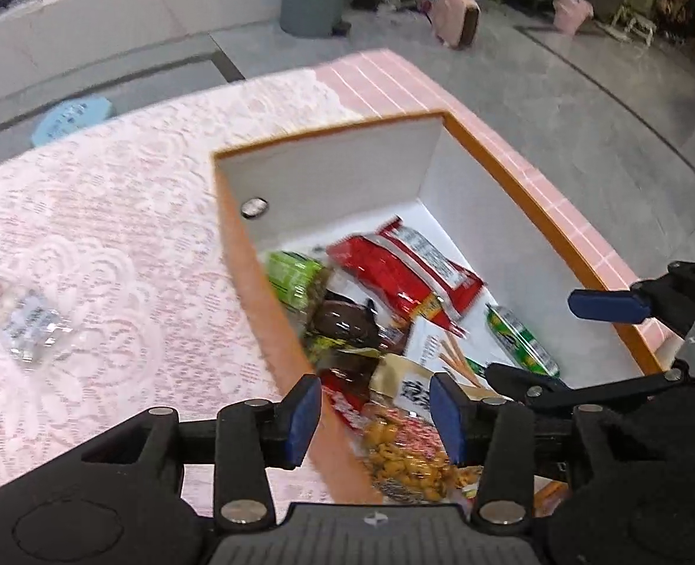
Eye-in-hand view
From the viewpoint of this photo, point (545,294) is 12.9 inches away.
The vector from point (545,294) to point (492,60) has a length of 64.7 inches.
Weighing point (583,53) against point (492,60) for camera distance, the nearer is point (492,60).
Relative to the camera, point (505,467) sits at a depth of 2.8 inches.
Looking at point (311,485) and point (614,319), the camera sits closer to point (614,319).
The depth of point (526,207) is 12.6 inches.
